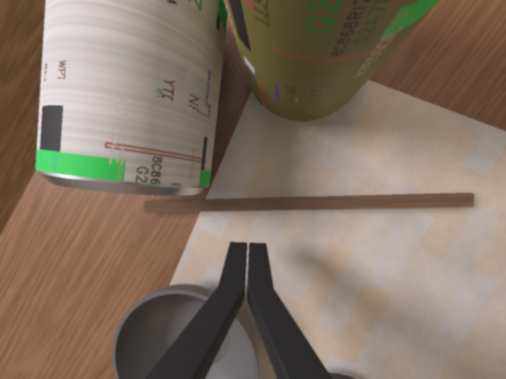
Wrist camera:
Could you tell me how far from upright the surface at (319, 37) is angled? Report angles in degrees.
approx. 0 degrees

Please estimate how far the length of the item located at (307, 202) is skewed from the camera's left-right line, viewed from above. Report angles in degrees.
approx. 2 degrees

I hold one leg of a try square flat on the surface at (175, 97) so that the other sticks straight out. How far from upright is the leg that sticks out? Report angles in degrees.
approx. 55 degrees

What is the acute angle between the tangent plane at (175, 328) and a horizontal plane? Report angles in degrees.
approx. 0 degrees

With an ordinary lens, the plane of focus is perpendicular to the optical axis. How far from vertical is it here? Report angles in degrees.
approx. 83 degrees

